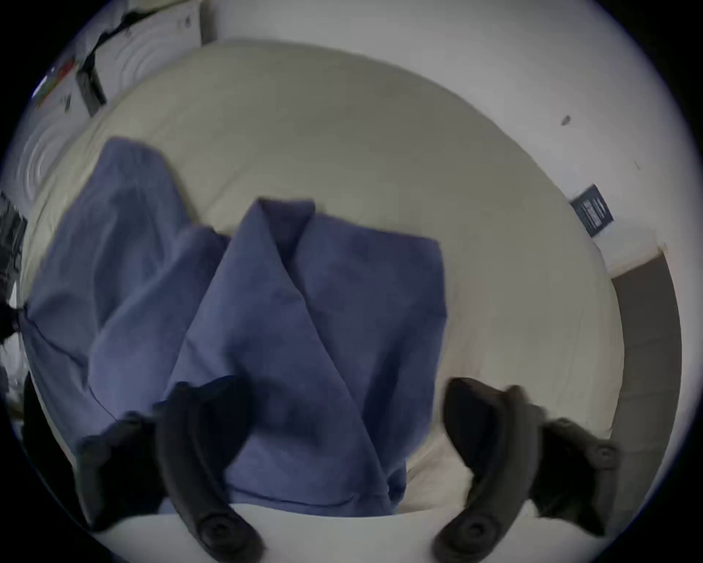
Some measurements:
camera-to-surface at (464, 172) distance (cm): 21.3
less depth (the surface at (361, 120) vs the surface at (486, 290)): surface at (486, 290)
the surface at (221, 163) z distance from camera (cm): 14.4
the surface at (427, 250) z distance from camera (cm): 15.6
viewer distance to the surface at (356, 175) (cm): 16.7
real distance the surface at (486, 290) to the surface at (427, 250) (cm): 6.8
